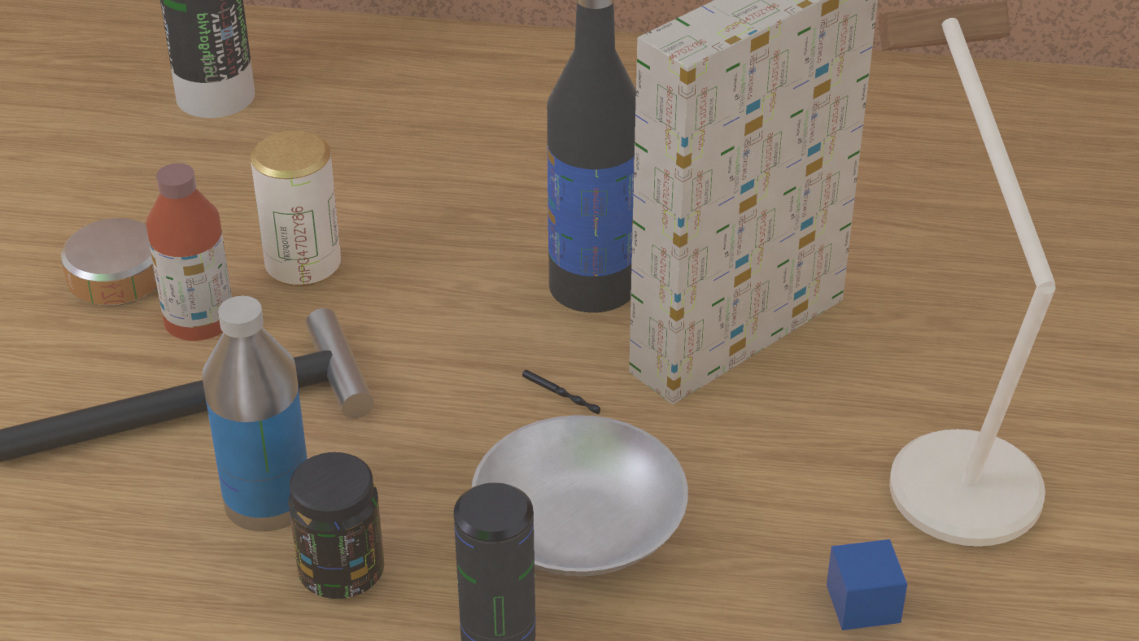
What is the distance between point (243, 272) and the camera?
5.545 feet

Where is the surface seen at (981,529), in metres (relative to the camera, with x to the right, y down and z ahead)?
(0.303, 0.154, 1.436)

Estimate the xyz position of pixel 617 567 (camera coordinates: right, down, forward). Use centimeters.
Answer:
(3.4, 17.5, 138.4)

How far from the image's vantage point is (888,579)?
53.74 inches

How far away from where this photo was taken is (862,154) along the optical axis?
1821 millimetres

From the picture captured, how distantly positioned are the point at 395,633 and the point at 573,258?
14.94 inches

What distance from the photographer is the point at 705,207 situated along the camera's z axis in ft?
4.766

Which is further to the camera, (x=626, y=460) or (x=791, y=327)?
(x=791, y=327)

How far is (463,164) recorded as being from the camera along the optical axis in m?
1.809

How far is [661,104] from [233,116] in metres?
0.613

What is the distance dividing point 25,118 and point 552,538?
747 millimetres

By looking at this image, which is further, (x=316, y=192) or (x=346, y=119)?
(x=346, y=119)

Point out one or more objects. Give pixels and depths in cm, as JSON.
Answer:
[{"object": "bottle", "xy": [253, 417], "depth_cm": 138.3}]

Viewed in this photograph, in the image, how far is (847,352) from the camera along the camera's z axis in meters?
1.611

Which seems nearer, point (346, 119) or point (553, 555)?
point (553, 555)

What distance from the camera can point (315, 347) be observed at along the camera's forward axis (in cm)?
159.6

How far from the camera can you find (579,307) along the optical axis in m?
1.648

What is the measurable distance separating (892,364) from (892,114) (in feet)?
1.180
